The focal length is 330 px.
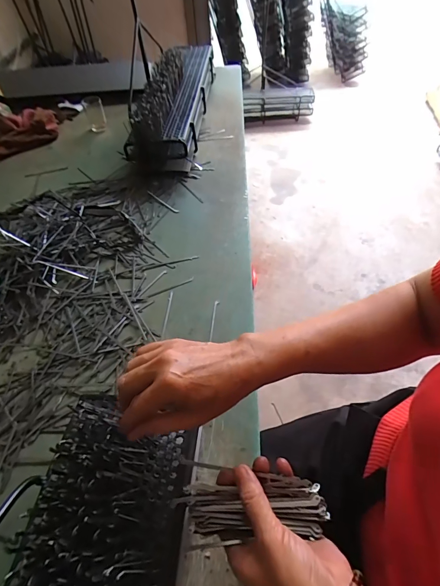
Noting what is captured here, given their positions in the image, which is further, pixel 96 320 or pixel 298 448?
pixel 96 320

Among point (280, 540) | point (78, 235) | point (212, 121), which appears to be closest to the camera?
point (280, 540)

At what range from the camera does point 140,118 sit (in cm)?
76.2

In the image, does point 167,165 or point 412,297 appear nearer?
point 412,297

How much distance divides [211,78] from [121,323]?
39.54 inches

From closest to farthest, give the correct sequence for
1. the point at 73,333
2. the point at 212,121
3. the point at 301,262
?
the point at 73,333
the point at 212,121
the point at 301,262

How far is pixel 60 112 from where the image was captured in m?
1.082

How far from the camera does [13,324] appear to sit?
564mm

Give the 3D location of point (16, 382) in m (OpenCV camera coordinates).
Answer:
(-0.308, 0.136, 0.503)

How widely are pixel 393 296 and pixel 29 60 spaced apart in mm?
2091

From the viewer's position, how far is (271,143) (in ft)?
6.984

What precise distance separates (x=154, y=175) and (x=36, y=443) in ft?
2.006

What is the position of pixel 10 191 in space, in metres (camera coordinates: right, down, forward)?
(-0.527, -0.256, 0.838)

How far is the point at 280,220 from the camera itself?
1.643m

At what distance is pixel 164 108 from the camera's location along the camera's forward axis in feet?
2.765

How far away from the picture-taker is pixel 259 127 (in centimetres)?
222.1

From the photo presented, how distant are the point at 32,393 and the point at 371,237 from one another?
1494mm

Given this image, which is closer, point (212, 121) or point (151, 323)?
point (151, 323)

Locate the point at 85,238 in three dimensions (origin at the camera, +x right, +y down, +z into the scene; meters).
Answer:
(-0.269, -0.109, 0.667)

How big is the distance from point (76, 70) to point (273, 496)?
1488mm

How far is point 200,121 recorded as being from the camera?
995 millimetres

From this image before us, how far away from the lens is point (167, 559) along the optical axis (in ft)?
1.029

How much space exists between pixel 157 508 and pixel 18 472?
0.731 ft
